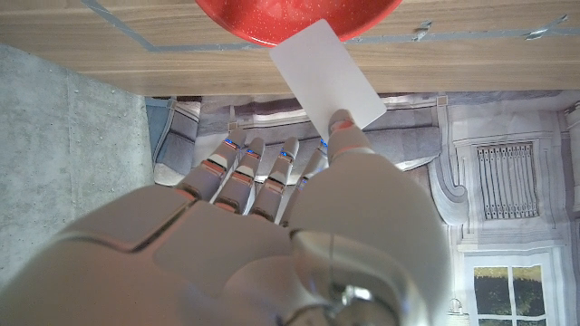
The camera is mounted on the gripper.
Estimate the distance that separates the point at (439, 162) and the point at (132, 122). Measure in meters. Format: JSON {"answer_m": 0.873}
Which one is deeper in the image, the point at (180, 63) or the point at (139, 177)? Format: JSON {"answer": "point at (139, 177)"}
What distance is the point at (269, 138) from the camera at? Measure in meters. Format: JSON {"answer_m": 0.596}
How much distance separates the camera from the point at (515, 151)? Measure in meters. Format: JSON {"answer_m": 0.542}
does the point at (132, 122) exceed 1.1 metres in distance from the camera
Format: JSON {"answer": false}
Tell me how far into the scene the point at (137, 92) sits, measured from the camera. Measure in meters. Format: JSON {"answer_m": 0.559}
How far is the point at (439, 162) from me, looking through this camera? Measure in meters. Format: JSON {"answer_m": 0.555}
